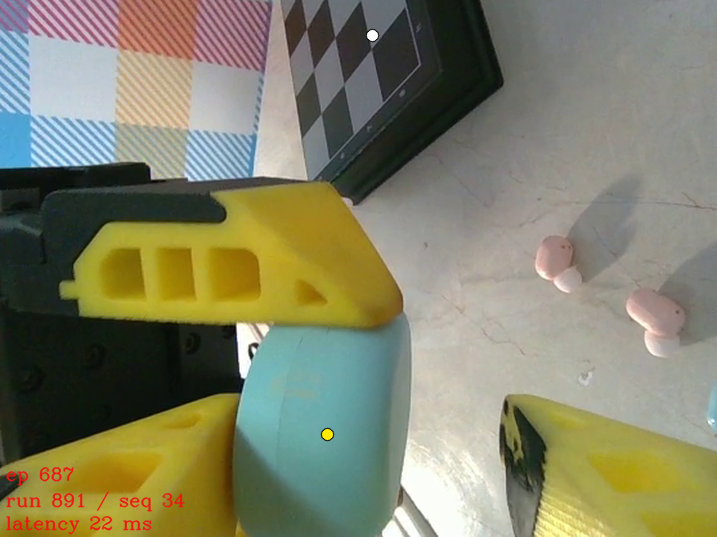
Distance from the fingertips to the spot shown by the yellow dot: 16 millimeters.
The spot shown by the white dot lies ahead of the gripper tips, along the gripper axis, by 276 millimeters.
